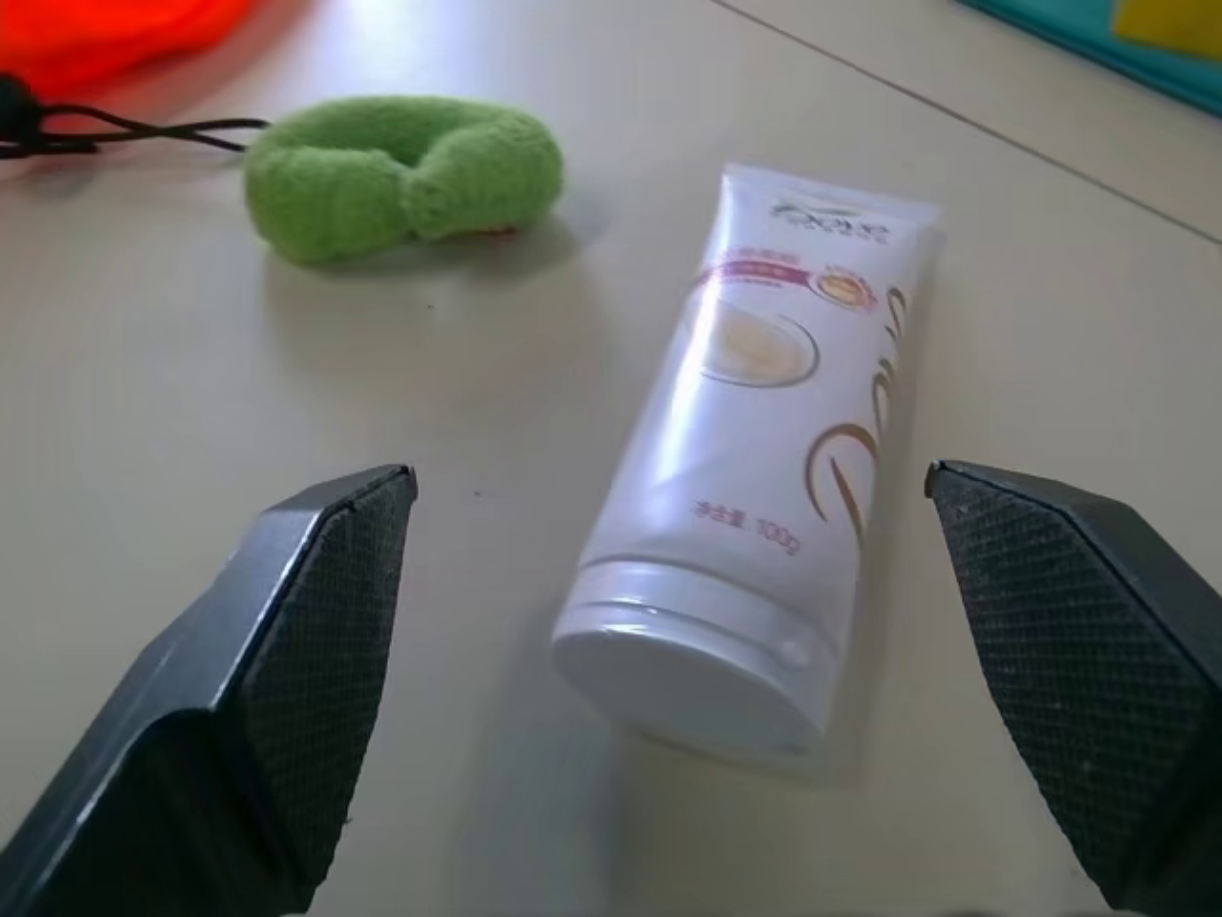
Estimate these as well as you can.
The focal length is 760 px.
Question: To pick up the tube, how wide is it across (m)? Answer in JSON.
Answer: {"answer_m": 0.044}

Question: What's the range from the camera to the tube (m)? Answer in JSON.
Answer: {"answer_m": 0.105}

